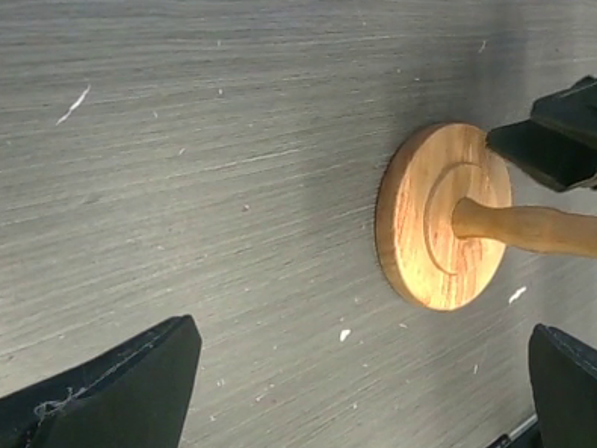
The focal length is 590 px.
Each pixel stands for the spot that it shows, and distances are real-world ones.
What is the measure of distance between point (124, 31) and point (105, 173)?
74 mm

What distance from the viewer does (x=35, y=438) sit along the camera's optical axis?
80 mm

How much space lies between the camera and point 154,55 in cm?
33.5

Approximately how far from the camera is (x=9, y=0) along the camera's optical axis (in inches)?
11.54

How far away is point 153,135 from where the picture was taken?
0.340m

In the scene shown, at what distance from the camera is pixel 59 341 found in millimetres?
321

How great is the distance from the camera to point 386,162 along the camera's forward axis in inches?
17.69

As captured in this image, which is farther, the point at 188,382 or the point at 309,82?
the point at 309,82

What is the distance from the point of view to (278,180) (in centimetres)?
39.2

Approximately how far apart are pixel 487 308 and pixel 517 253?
0.068 metres

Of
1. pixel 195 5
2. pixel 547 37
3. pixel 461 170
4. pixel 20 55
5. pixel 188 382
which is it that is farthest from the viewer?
pixel 547 37

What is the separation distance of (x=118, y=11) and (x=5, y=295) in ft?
0.504

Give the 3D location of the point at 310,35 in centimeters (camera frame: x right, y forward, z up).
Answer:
(0.9, 39.4, 12.2)

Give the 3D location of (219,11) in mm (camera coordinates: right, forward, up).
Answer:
(-44, 355, 122)

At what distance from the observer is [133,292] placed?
0.343 meters

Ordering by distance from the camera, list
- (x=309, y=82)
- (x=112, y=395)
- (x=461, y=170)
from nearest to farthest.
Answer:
1. (x=112, y=395)
2. (x=309, y=82)
3. (x=461, y=170)

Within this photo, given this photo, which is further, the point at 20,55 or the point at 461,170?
the point at 461,170

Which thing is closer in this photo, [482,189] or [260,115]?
[260,115]

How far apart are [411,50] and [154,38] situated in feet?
0.666

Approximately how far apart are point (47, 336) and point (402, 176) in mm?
254

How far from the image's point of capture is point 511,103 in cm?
53.8

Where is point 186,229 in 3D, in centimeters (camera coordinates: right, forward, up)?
(-6.4, 35.7, -0.4)

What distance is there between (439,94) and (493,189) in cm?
9.4
